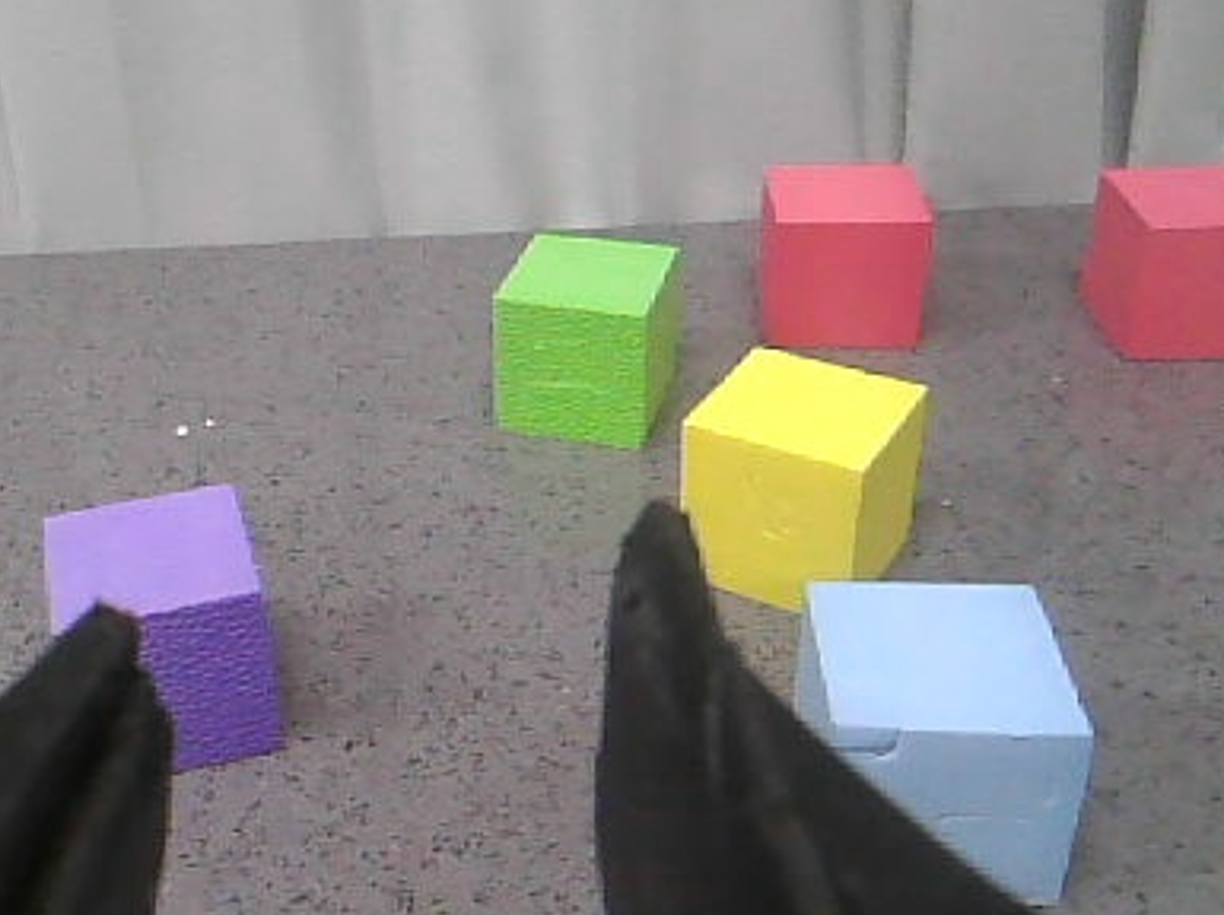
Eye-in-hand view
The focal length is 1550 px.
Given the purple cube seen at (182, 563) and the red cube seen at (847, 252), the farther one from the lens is the red cube.
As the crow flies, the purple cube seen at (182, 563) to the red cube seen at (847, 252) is 32.4cm.
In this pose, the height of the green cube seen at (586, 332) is 6.1cm.
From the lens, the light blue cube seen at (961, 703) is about 38.9cm away.
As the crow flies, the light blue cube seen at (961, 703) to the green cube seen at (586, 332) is 23.2cm.
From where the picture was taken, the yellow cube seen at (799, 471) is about 48.7cm away.
